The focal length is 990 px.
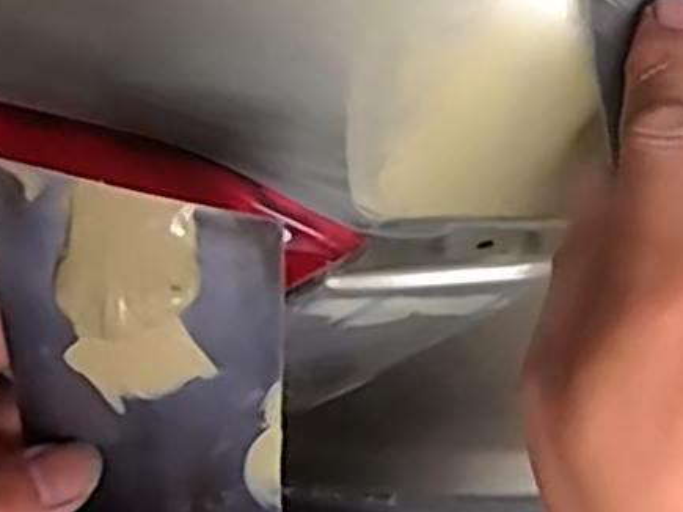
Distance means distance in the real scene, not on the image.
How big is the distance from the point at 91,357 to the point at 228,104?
0.081 meters

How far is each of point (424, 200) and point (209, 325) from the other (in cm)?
8.0

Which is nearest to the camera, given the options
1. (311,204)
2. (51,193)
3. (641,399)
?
(641,399)

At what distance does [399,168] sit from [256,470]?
98mm

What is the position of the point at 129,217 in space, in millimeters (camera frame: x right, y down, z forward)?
(-51, -10, 250)

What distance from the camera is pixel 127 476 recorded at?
304mm

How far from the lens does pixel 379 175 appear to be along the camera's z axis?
303mm

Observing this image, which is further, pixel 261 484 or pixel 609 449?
pixel 261 484

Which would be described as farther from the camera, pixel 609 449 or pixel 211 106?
pixel 211 106

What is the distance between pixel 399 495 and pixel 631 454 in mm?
431

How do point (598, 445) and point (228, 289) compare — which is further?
point (228, 289)

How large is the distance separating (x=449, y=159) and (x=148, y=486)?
13.2 cm

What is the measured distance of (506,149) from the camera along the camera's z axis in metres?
0.285

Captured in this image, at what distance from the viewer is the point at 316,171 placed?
307 millimetres

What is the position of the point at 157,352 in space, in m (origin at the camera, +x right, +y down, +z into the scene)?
(-0.049, 0.026, 0.273)

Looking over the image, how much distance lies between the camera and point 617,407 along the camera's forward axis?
200 mm

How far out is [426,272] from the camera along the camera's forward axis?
0.366 meters

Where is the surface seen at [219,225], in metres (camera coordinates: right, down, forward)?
(-0.030, -0.008, 0.253)

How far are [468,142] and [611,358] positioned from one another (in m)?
0.102

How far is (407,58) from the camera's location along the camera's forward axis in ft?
0.890

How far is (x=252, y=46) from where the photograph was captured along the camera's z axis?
11.07 inches

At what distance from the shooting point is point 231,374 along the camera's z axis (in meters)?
0.276

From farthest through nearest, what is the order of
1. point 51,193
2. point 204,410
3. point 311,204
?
point 311,204, point 204,410, point 51,193
